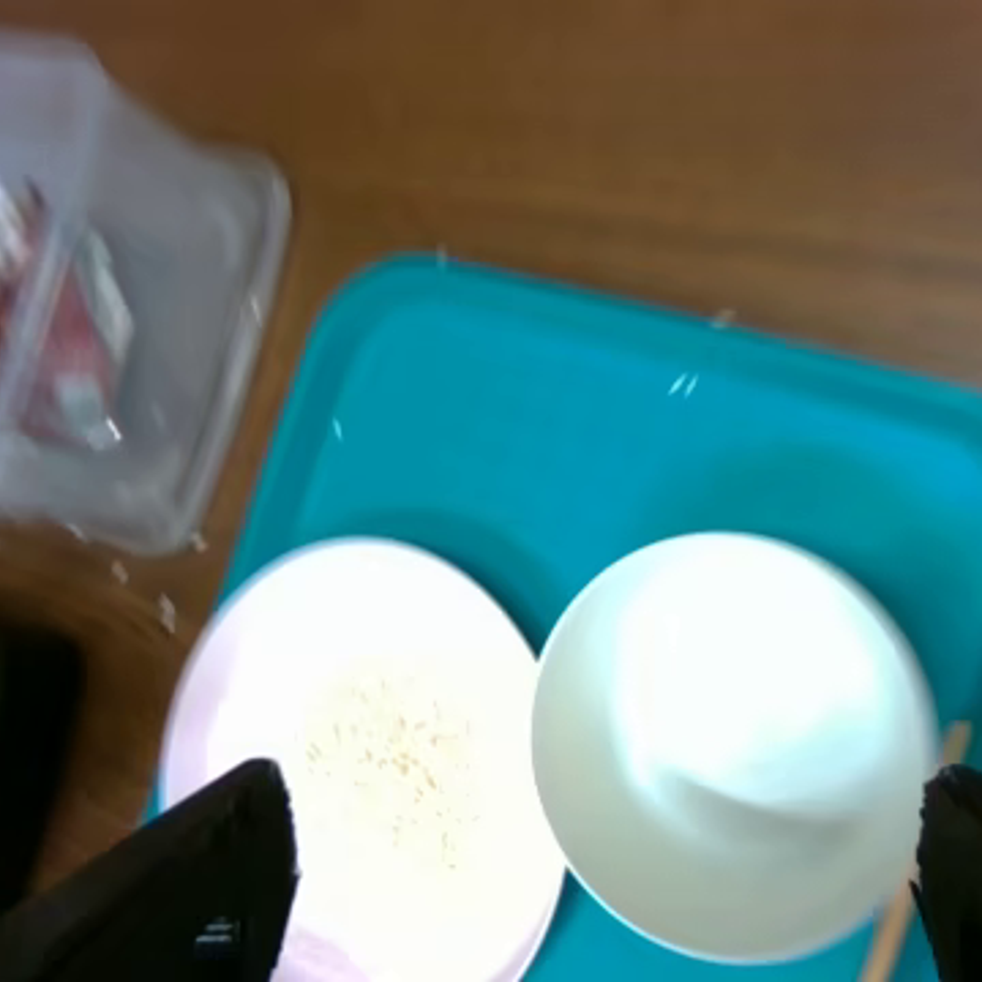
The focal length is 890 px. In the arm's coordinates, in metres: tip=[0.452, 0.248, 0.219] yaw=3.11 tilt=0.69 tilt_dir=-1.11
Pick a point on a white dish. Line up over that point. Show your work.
White dish: at (735, 726)
Where the gripper would land: (832, 698)
Error right in the picture: about -0.033 m
Error up in the picture: about -0.011 m
Picture right, in the arm's axes = (cos(yaw), sin(yaw)) = (cos(3.11), sin(3.11)) = (-1.000, 0.032)
Picture up, in the arm's axes = (-sin(yaw), cos(yaw)) = (-0.032, -1.000)
Move = error right * picture right + error up * picture up = -0.033 * (-1.000, 0.032) + (-0.011) * (-0.032, -1.000) = (0.033, 0.010) m
Target = tip + move = (0.452, 0.248) + (0.033, 0.010) = (0.485, 0.258) m
Length of the move = sqrt(0.033^2 + 0.010^2) = 0.034 m
Already lined up (within 0.02 m)? 0.034 >= 0.02, so no
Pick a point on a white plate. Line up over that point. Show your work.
White plate: at (358, 598)
Where the gripper would land: (832, 698)
Error right in the picture: about -0.183 m
Error up in the picture: about 0.032 m
Picture right, in the arm's axes = (cos(yaw), sin(yaw)) = (cos(3.11), sin(3.11)) = (-1.000, 0.032)
Picture up, in the arm's axes = (-sin(yaw), cos(yaw)) = (-0.032, -1.000)
Move = error right * picture right + error up * picture up = -0.183 * (-1.000, 0.032) + 0.032 * (-0.032, -1.000) = (0.182, -0.038) m
Target = tip + move = (0.452, 0.248) + (0.182, -0.038) = (0.634, 0.210) m
Length of the move = sqrt(0.182^2 + (-0.038)^2) = 0.186 m
Already lined up (within 0.02 m)? 0.186 >= 0.02, so no
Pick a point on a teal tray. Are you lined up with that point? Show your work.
Teal tray: at (536, 424)
Where the gripper would land: (832, 698)
Error right in the picture: about -0.112 m
Error up in the picture: about 0.101 m
Picture right, in the arm's axes = (cos(yaw), sin(yaw)) = (cos(3.11), sin(3.11)) = (-1.000, 0.032)
Picture up, in the arm's axes = (-sin(yaw), cos(yaw)) = (-0.032, -1.000)
Move = error right * picture right + error up * picture up = -0.112 * (-1.000, 0.032) + 0.101 * (-0.032, -1.000) = (0.109, -0.105) m
Target = tip + move = (0.452, 0.248) + (0.109, -0.105) = (0.561, 0.143) m
Length of the move = sqrt(0.109^2 + (-0.105)^2) = 0.151 m
Lined up (within 0.02 m)? 0.151 >= 0.02, so no
